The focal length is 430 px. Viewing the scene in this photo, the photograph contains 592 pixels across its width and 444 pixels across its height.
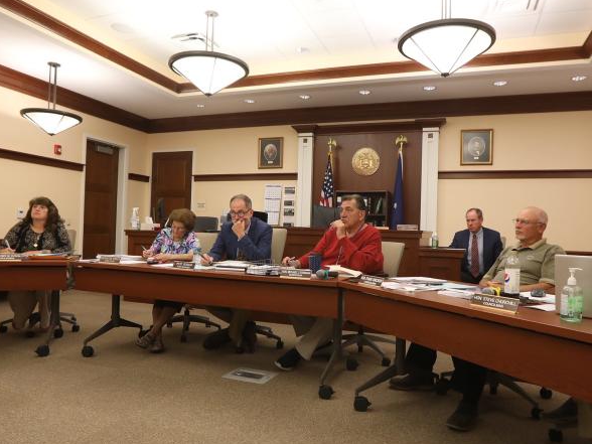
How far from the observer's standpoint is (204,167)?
8.15 meters

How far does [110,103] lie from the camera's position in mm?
7565

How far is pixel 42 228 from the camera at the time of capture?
163 inches

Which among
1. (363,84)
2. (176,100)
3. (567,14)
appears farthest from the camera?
(176,100)

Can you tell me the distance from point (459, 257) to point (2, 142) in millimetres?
6185

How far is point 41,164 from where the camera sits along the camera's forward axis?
6.69 meters

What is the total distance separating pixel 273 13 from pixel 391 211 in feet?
11.1

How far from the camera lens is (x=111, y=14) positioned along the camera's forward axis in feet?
16.9

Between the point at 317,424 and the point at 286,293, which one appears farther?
the point at 286,293

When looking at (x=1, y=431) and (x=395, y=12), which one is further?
(x=395, y=12)

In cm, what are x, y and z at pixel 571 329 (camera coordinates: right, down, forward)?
(90, 35, 135)

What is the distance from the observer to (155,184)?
8550 millimetres

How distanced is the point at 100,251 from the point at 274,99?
13.2 feet

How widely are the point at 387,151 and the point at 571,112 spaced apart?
264 cm

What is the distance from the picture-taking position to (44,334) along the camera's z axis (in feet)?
13.3

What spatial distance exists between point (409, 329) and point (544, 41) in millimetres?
4724

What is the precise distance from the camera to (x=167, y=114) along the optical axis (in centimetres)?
811

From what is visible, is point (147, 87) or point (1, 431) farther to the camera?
point (147, 87)

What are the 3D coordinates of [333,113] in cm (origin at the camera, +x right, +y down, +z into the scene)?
(64, -178, 726)

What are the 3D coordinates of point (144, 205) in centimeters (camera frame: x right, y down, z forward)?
(-288, -29, 853)

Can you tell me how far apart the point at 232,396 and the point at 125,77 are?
504cm

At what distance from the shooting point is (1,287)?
330 cm

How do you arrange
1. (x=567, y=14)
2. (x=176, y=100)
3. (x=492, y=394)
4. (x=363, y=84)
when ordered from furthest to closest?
(x=176, y=100), (x=363, y=84), (x=567, y=14), (x=492, y=394)
